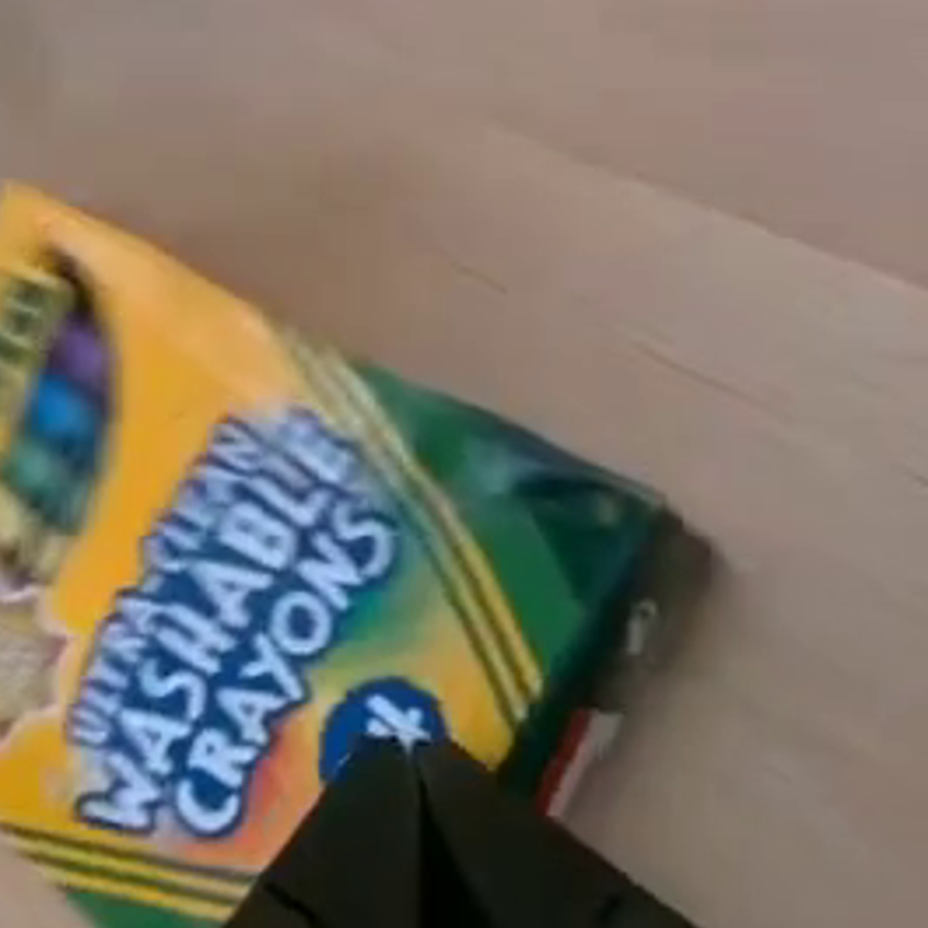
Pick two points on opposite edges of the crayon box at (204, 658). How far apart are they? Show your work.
Actual size ≈ 6.8 cm
Edge pixels: (80, 907), (353, 362)
Apparent size = √((353 − 80)² + (907 − 362)²) = 610 px
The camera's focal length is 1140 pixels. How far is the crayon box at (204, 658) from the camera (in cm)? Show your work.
Depth = focal length × actual size ÷ apparent size = 1140 × 6.8 ÷ 610 = 12.7 cm
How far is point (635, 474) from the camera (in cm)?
13.1
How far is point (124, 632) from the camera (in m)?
0.131
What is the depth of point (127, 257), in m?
0.139
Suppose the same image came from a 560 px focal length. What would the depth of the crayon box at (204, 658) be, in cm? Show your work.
Depth = focal length × actual size ÷ apparent size = 560 × 6.8 ÷ 610 = 6.2 cm
